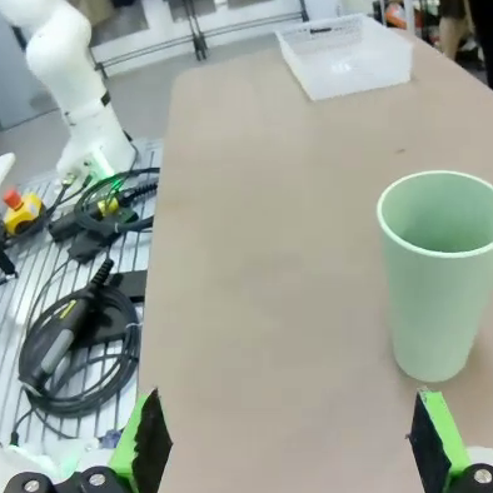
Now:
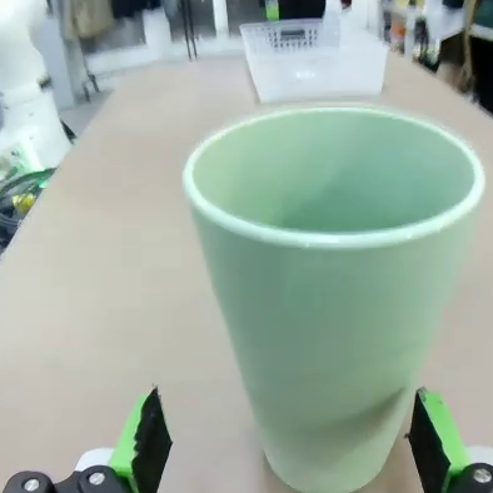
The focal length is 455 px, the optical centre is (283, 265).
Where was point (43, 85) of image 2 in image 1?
[104, 100]
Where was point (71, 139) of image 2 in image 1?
[131, 142]
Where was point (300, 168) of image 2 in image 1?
[416, 202]
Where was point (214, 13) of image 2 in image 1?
out of view
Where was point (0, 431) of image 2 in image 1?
[210, 386]
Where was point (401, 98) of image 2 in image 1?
[426, 85]
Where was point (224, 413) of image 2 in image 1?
[365, 344]
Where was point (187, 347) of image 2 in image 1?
[327, 307]
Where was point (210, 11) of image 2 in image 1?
out of view
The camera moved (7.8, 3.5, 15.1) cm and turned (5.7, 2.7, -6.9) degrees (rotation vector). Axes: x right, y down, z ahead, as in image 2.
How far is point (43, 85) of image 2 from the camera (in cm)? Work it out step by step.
Match in image 1: (104, 100)
Lens distortion: too large to triangulate
Depth by eye ≈ 74.9 cm
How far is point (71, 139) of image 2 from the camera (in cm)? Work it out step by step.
Match in image 1: (131, 142)
Lens distortion: too large to triangulate
Depth by eye ≈ 91.1 cm
